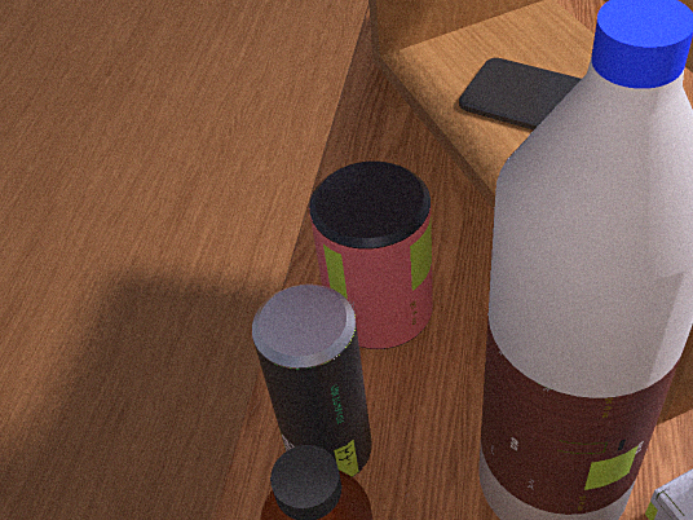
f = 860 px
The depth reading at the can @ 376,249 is 499 mm.
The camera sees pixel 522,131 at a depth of 686 mm.
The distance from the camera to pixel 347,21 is 2232 mm.
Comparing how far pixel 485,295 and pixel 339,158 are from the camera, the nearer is pixel 485,295.
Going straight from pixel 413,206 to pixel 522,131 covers 214 mm.
